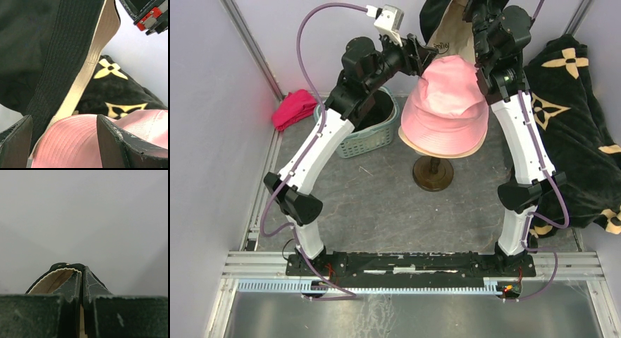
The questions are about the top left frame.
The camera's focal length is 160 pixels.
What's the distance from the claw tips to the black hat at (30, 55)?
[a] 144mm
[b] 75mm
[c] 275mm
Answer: [b]
